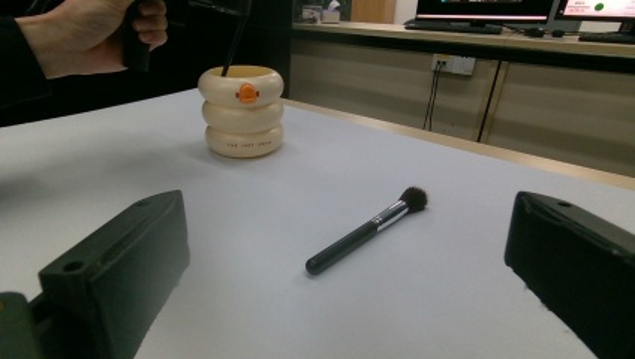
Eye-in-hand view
Tell me the width of the cup at 243,108 in the real world. approximately 0.097 m
Is the makeup brush at 411,204 nearer the camera than the cup at 243,108, or is it the reverse? the makeup brush
So how far is the cup at 243,108 from the makeup brush at 411,204? approximately 0.212 m
